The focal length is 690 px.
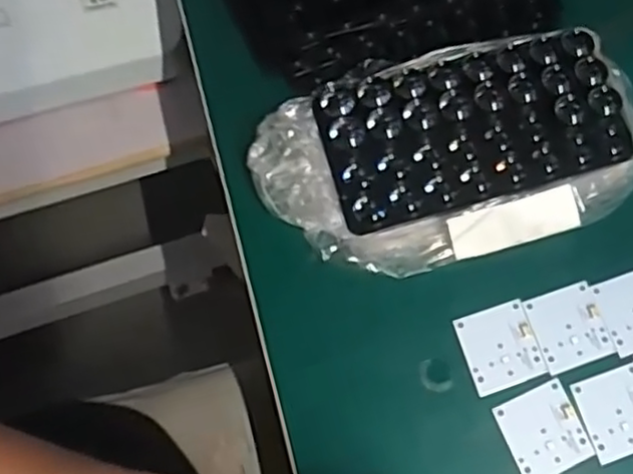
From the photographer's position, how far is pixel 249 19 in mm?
467

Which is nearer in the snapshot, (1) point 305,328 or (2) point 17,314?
(1) point 305,328

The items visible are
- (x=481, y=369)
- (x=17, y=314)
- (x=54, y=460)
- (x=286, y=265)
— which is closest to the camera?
(x=54, y=460)

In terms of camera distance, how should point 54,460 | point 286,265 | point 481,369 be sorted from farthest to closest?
1. point 286,265
2. point 481,369
3. point 54,460

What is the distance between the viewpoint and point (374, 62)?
45.2cm

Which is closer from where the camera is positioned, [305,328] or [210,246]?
[305,328]

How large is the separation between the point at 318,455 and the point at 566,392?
146mm

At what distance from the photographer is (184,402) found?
0.53 m

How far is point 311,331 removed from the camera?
42.7 cm

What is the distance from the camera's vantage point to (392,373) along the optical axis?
1.330ft

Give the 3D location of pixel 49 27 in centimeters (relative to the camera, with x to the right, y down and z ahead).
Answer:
(-22.2, -18.2, 64.3)

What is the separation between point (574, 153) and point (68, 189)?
0.54 meters

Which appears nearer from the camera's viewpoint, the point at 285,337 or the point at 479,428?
the point at 479,428

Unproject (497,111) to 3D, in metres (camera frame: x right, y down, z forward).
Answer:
(0.115, -0.080, 0.419)

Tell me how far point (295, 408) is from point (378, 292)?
83 millimetres

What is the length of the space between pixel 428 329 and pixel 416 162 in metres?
0.10

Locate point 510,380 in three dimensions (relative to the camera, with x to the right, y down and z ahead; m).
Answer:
(0.114, 0.084, 0.393)

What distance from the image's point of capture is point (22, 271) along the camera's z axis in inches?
41.94

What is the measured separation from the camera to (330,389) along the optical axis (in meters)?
0.41

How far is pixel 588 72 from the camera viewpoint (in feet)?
1.37

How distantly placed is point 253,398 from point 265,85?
0.25 meters

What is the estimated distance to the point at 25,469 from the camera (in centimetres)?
34.8

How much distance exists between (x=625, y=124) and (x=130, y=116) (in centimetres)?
52.2
